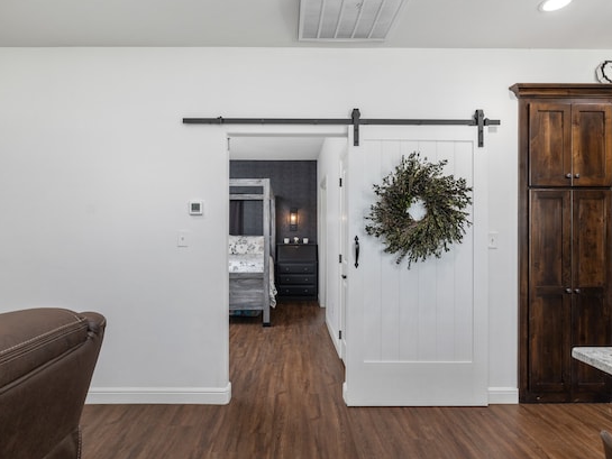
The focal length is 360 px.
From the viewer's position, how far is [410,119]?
268 cm

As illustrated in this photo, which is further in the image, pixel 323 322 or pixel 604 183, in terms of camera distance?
pixel 323 322

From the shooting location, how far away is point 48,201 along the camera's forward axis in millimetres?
2622

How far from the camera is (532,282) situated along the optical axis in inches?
108

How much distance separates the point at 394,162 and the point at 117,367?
2519 mm

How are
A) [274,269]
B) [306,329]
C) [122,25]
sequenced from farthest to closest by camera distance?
[274,269] > [306,329] > [122,25]

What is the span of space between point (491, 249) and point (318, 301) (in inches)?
158

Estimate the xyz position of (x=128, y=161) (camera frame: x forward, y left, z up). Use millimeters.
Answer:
(2652, 1316, 507)

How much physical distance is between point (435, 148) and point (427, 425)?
1874mm

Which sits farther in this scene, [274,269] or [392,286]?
[274,269]

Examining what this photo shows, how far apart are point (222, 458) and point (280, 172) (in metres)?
5.59

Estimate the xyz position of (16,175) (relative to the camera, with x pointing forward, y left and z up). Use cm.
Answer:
(262, 215, 40)

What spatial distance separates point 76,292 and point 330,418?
203 centimetres

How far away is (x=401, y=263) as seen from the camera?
2.65 metres

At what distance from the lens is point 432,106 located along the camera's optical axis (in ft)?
8.95

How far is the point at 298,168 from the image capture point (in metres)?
7.05

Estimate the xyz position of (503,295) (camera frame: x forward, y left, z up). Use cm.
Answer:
(276, -146, -49)

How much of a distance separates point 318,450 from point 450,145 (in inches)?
86.2

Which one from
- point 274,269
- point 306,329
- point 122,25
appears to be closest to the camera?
point 122,25

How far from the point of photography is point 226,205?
271 centimetres

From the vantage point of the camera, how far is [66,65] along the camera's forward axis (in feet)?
8.66

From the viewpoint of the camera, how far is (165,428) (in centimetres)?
228
